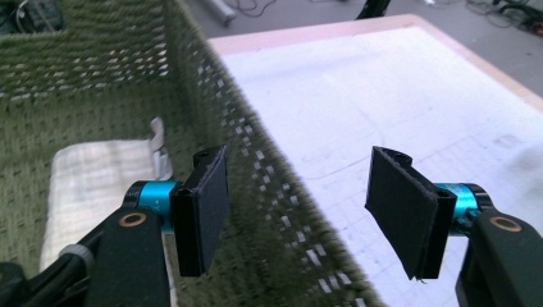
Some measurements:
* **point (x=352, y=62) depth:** 45.4 cm
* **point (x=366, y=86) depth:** 41.9 cm
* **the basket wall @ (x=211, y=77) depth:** 19.8 cm
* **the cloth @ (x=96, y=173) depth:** 23.0 cm
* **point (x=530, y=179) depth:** 36.5 cm
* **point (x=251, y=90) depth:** 36.4 cm
